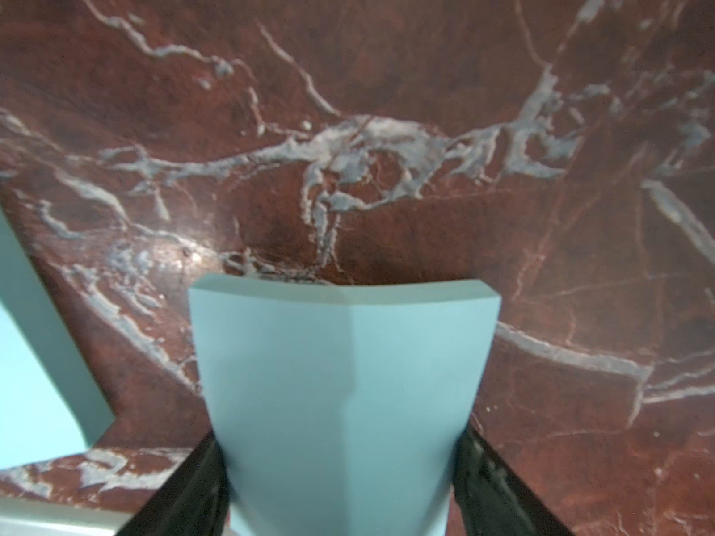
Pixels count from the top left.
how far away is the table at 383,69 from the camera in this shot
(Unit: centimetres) Roughly 7.0cm.
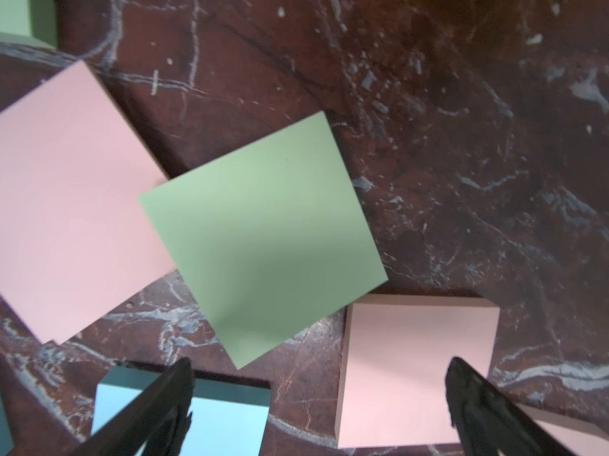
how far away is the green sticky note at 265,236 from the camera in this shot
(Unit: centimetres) Roughly 11.0cm.
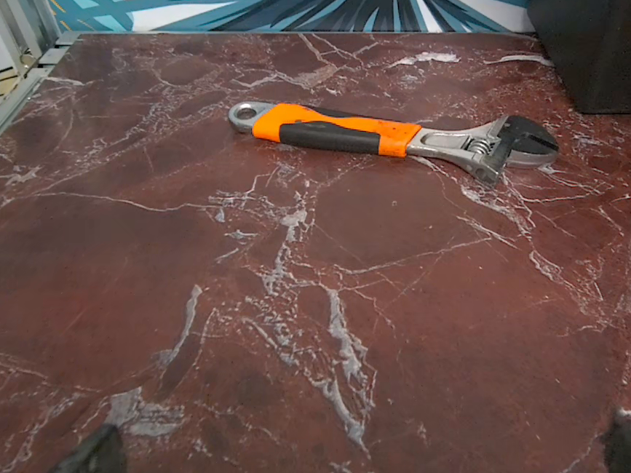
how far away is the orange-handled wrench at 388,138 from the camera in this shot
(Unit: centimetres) Roughly 28.8cm.
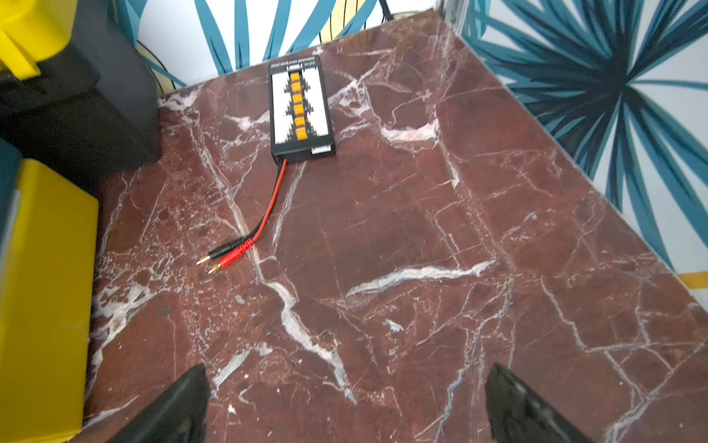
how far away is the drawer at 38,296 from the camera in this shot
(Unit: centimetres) Roughly 19.9cm.
